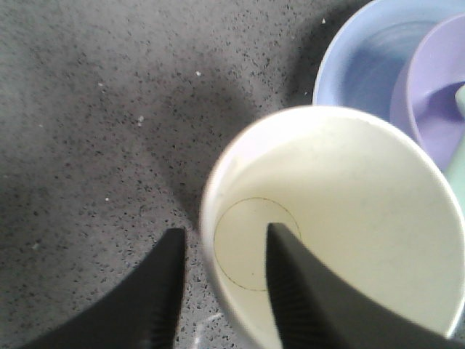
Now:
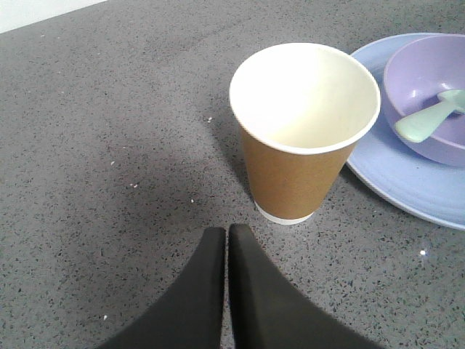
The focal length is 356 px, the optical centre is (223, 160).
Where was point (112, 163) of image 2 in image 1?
out of view
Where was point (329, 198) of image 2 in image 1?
hidden
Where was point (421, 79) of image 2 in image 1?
[438, 67]
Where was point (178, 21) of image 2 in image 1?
out of view
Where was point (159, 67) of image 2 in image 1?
[45, 18]
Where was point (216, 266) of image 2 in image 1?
on the gripper
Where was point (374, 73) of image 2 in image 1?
[377, 50]
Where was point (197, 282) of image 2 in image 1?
on the gripper
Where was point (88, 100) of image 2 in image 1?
out of view
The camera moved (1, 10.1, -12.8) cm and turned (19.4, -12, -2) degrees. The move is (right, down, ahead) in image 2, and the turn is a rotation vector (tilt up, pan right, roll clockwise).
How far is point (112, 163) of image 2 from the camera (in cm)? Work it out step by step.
Same point in image 1: out of view, so can't triangulate
Estimated depth ≈ 35.5 cm
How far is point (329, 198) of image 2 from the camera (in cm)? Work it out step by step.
Same point in image 1: hidden, so can't triangulate
Estimated depth ≈ 31.6 cm
